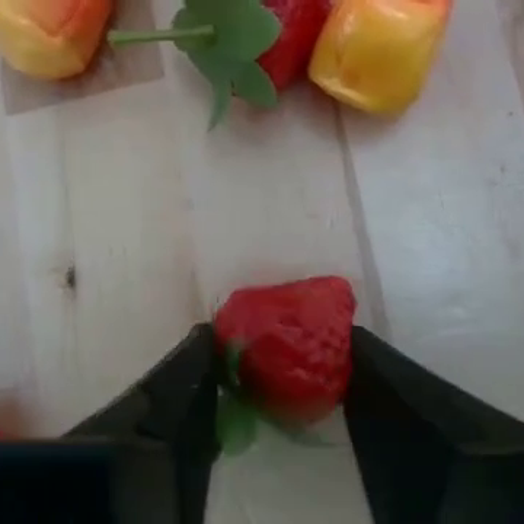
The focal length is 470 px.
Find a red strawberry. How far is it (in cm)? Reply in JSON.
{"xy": [283, 322], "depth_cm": 9.4}
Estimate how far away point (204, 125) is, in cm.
12.5
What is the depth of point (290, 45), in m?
0.103
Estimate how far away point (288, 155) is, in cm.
12.1
